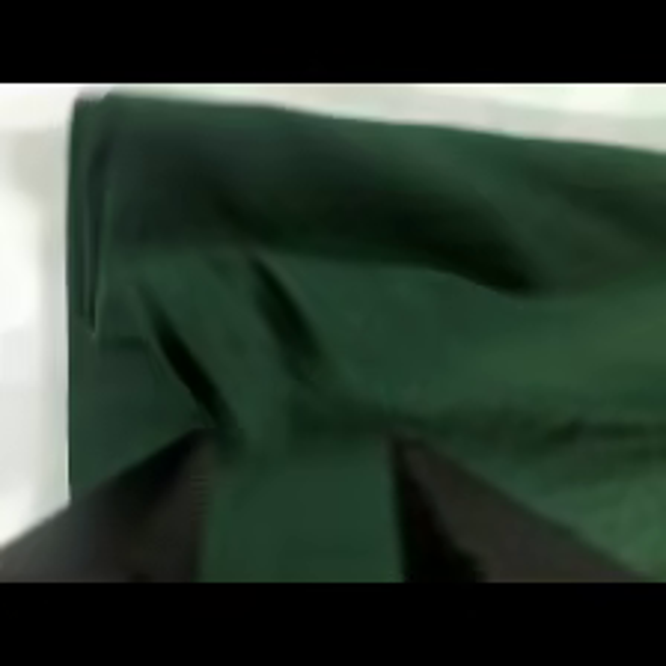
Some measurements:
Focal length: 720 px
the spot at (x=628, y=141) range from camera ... 33 cm
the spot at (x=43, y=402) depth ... 23 cm
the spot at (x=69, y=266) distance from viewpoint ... 22 cm
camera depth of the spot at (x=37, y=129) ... 21 cm
